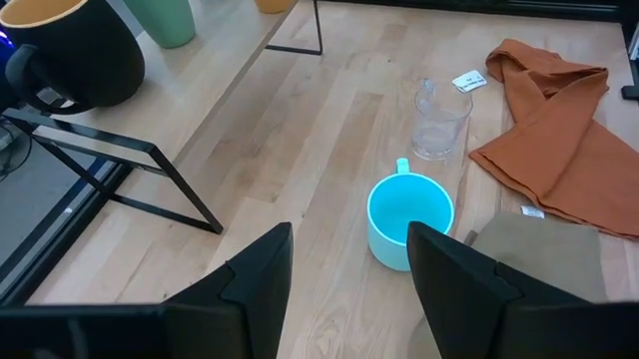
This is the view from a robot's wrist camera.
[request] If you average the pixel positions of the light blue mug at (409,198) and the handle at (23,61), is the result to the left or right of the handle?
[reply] right
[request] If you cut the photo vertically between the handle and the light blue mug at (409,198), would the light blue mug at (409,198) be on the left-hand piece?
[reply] no
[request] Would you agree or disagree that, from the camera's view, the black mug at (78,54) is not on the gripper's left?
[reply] disagree
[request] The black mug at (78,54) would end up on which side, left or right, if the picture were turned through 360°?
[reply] left
